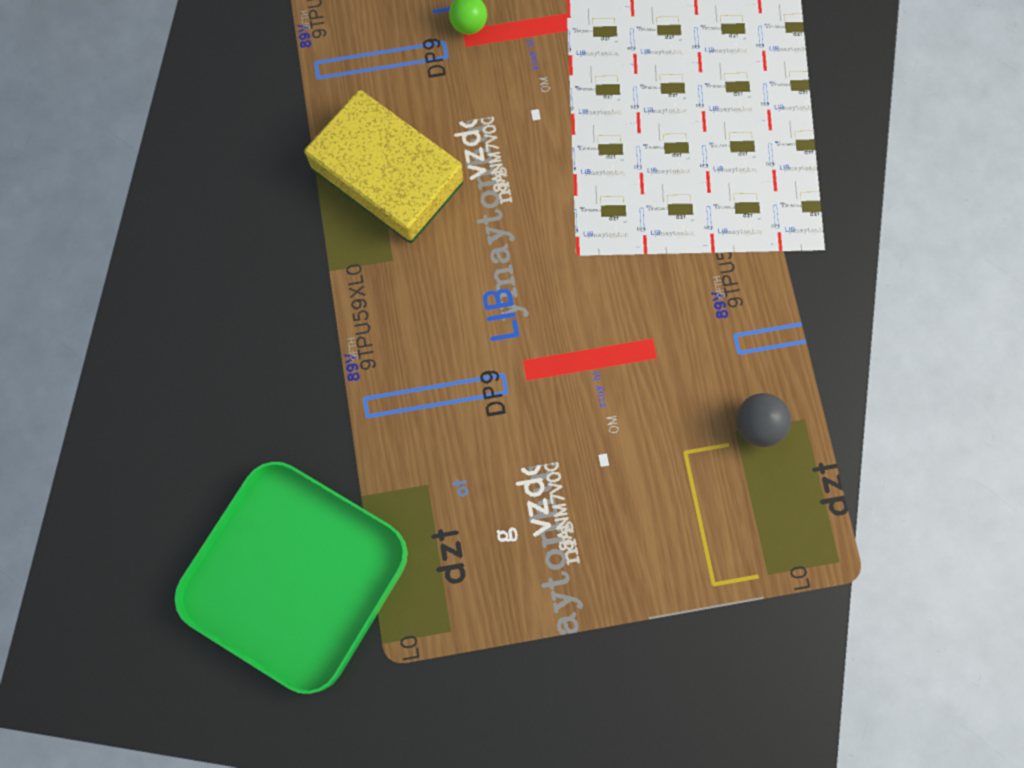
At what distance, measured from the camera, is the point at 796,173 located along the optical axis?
92.5cm

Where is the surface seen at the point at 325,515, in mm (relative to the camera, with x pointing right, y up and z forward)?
(-148, -105, 855)

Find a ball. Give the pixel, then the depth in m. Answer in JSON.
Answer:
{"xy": [763, 420], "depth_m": 0.831}

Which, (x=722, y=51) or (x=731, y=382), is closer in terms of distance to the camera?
(x=731, y=382)

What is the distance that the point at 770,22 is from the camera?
0.959 m

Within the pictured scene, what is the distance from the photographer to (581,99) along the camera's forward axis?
3.092 ft

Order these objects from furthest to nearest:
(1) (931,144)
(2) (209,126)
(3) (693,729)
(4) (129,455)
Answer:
(1) (931,144) → (2) (209,126) → (4) (129,455) → (3) (693,729)

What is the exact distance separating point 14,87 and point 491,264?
4.015 ft

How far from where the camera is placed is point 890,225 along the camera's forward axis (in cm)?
169.0

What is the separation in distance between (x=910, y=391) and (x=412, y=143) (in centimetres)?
102.6

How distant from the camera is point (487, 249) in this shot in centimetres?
91.0

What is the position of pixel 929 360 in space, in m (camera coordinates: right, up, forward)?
(0.636, 0.036, 1.638)

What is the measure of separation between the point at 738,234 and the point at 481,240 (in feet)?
0.716

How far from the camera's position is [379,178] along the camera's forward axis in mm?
887

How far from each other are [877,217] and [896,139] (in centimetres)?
90.0

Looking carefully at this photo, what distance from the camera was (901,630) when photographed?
1.544 metres

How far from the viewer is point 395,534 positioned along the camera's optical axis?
2.792 feet

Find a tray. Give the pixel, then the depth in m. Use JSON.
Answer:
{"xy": [291, 577], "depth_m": 0.843}

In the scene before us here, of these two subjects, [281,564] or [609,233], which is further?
[609,233]
